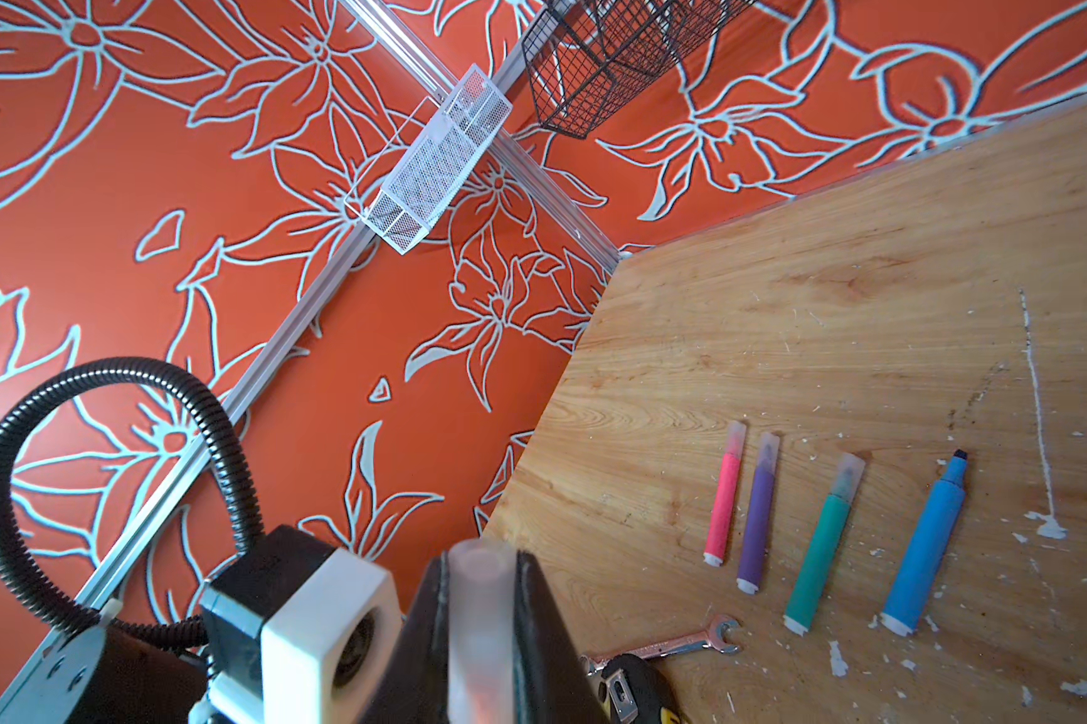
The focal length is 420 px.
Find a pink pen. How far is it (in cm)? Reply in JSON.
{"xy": [729, 477], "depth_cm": 40.2}
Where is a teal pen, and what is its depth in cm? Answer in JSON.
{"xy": [825, 542], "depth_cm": 31.5}
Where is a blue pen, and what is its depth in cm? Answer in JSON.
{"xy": [929, 542], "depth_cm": 27.1}
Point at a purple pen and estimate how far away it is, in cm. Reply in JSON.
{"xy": [766, 461], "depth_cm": 38.4}
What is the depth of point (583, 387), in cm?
70.7
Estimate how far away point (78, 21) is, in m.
0.559
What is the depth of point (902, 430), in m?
0.326
